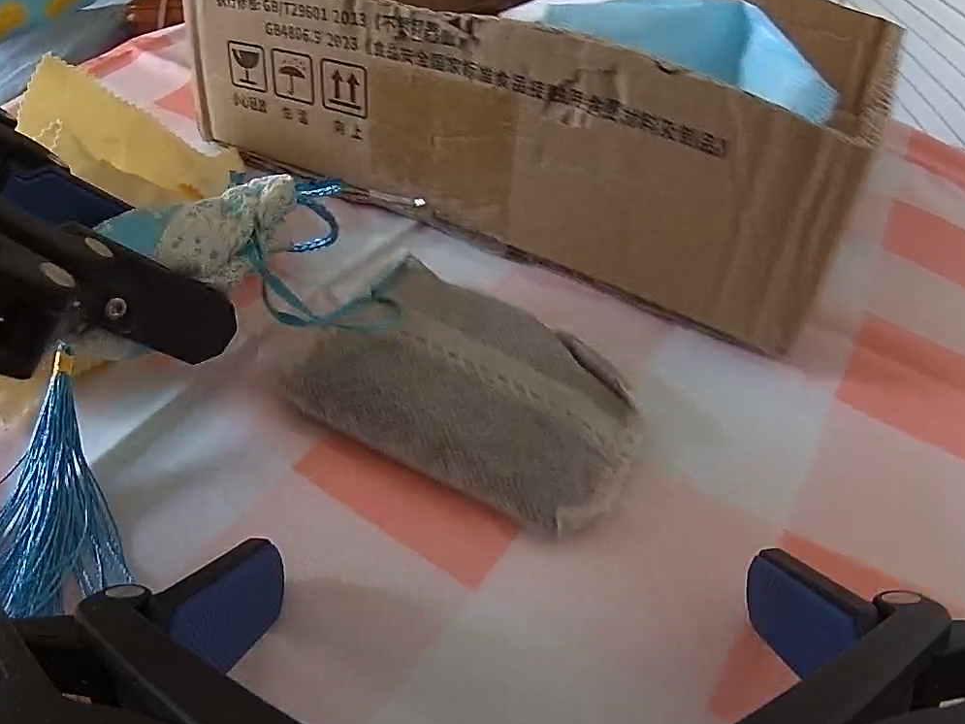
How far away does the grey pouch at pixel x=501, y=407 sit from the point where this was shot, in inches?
Somewhere near 7.1 inches.
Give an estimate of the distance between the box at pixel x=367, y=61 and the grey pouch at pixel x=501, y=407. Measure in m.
Somewhere around 0.123 meters.
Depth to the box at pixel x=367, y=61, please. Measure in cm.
Close to 21.4 centimeters.
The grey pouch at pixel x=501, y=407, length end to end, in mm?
Best guess, 85 millimeters.
